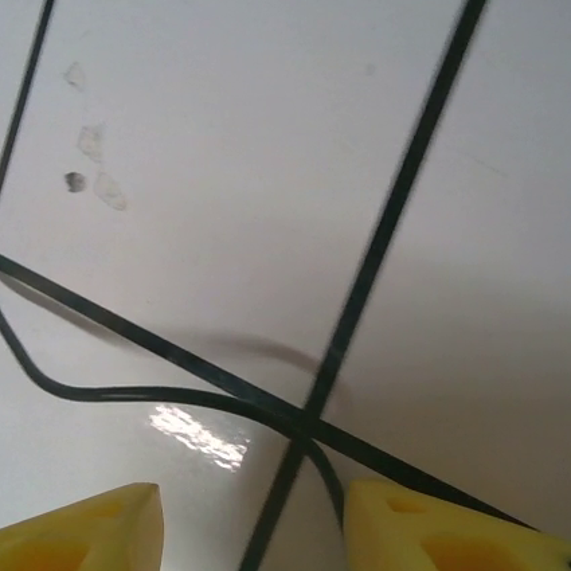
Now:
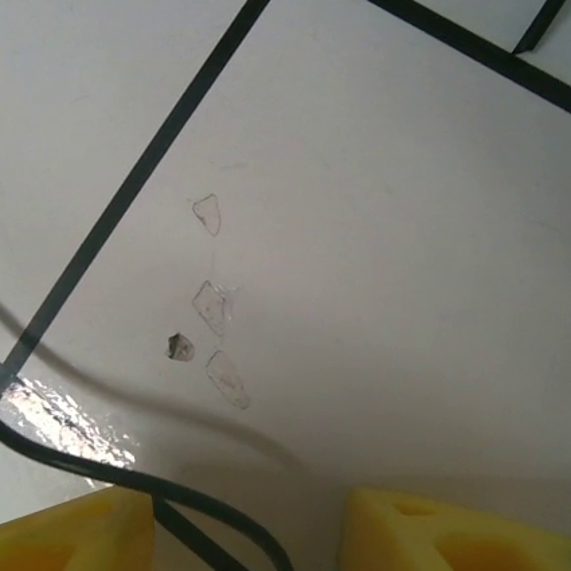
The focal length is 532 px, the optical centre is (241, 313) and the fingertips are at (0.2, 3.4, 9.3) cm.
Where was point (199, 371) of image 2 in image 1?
[91, 194]
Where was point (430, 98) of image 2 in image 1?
out of view
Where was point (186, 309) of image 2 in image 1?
[74, 152]
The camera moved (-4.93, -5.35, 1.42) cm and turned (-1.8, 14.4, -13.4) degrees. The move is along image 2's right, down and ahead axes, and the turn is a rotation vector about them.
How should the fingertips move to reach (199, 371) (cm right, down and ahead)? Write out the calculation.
Match in image 1: (91, 194)
Lens distortion: small
With the camera's turn undone = (91, 194) rotated by (1.8, -14.4, 13.4) degrees = (-29, 111)
Parallax in y = 111 - 371 = -260 px
Pixels from centre = 111 - 313 = -202 px
Depth = (focal length * move down - pixels from centre * move ahead) / parallax = (532 * (-5.35) - (-202) * 1.42) / (-260) = (-2846.2 - (-286.84)) / (-260) = -2559.36 / (-260) = 9.8 cm
Right of the camera = (x - centre x) * depth / focal length = (199 - 241) * 9.8 / 532 = -0.8 cm
Down from the camera = (y - centre y) * depth / focal length = (371 - 313) * 9.8 / 532 = 1.1 cm
Offset = (right, down, depth) - fingertips = (-0.8, 1.1, 9.8) - (0.2, 3.4, 9.3) = (-1.0, -2.3, 0.5) cm
Between the fingers? no
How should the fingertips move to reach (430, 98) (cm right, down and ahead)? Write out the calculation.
Match in image 1: out of view, so can't triangulate
Depth by eye: about 9.2 cm
Right of the camera = (x - centre x) * depth / focal length = (430 - 241) * 9.2 / 532 = 3.3 cm
Down from the camera = (y - centre y) * depth / focal length = (98 - 313) * 9.2 / 532 = -3.7 cm
Offset = (right, down, depth) - fingertips = (3.3, -3.7, 9.2) - (0.2, 3.4, 9.3) = (3.1, -7.1, -0.1) cm
Between the fingers? no
